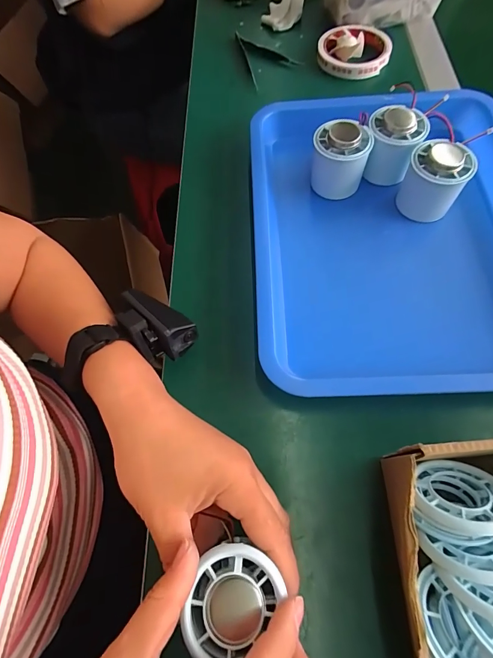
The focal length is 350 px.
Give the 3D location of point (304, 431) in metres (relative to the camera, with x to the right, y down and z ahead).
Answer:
(0.046, 0.082, 0.280)

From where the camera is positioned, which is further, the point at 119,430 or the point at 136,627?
the point at 119,430

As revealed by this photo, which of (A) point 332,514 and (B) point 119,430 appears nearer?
(B) point 119,430

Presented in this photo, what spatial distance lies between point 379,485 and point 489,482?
69mm

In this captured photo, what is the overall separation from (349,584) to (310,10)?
2.329ft

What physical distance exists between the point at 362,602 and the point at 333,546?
0.114 ft

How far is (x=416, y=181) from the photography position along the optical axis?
13.44 inches

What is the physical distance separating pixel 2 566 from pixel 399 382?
259mm

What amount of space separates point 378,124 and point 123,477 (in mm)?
374

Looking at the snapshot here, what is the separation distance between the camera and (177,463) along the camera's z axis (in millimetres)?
206

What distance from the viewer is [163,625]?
17.2 centimetres

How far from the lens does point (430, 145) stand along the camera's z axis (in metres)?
0.319

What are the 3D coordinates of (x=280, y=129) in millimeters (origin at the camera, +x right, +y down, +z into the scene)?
(38, -225, 397)

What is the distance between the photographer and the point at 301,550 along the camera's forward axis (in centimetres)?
24.7

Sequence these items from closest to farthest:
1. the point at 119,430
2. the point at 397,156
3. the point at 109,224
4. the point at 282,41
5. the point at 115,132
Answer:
the point at 119,430 < the point at 397,156 < the point at 282,41 < the point at 109,224 < the point at 115,132

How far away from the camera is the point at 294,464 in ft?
0.881

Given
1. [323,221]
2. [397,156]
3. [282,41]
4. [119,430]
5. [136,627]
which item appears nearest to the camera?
[136,627]

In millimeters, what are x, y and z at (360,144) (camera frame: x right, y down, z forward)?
(106, -172, 328)

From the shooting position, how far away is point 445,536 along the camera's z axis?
0.666 feet

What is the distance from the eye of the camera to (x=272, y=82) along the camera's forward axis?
47.2 cm

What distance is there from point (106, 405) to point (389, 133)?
33.5cm

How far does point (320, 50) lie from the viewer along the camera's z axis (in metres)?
0.448

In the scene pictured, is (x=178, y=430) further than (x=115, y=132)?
No
